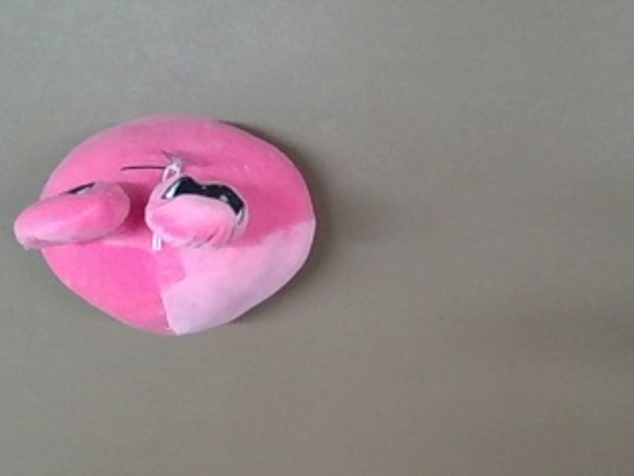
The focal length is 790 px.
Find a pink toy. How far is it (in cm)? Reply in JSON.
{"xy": [173, 222], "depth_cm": 42.9}
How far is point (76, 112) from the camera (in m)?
0.598
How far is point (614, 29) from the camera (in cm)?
55.7
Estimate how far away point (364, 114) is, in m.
0.584
